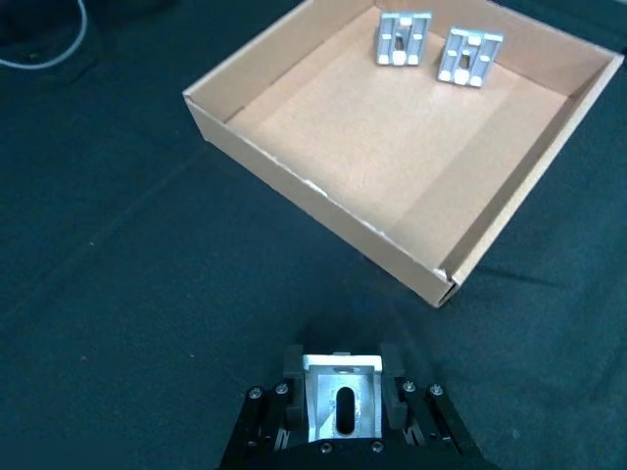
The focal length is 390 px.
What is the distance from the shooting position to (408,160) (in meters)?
0.263

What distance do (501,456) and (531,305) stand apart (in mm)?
82

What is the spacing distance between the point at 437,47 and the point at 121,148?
25.9cm

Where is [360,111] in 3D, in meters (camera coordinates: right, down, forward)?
(0.035, -0.092, 0.284)

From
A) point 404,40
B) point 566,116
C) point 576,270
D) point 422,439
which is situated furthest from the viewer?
point 404,40

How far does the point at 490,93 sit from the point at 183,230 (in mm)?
243

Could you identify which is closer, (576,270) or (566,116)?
(576,270)

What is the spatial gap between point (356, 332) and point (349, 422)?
0.064 metres

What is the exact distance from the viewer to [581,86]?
27.3cm

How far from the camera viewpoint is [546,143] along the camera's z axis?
24.0 cm

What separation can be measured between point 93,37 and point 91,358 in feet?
0.922

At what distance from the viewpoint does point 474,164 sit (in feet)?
0.851

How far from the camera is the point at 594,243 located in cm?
23.4

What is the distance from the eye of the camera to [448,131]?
0.273 meters

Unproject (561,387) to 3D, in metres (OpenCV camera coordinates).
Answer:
(0.130, 0.079, 0.199)

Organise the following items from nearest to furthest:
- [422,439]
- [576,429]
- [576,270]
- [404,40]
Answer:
[422,439], [576,429], [576,270], [404,40]

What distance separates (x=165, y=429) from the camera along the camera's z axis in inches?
7.78

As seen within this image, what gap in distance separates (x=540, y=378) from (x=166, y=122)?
0.294 m

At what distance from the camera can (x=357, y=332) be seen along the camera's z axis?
21.6 centimetres

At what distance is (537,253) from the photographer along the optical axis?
23.2cm

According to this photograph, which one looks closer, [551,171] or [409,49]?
[551,171]

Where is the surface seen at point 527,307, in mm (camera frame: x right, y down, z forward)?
(122, 41, 218)

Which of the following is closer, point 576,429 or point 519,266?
point 576,429
